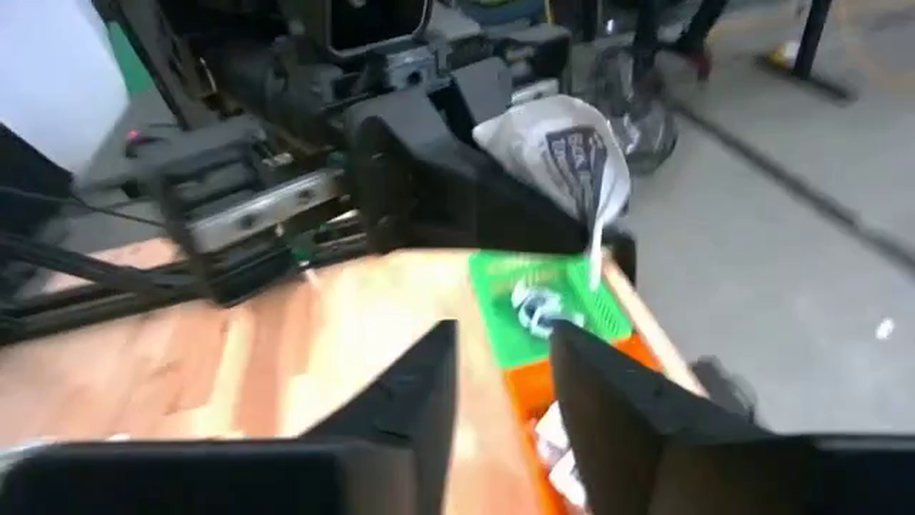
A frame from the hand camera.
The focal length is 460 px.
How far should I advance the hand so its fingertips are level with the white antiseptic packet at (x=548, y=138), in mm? roughly 51mm
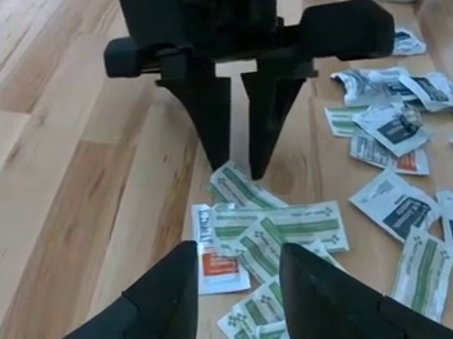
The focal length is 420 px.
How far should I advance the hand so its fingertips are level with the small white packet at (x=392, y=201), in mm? roughly 180mm
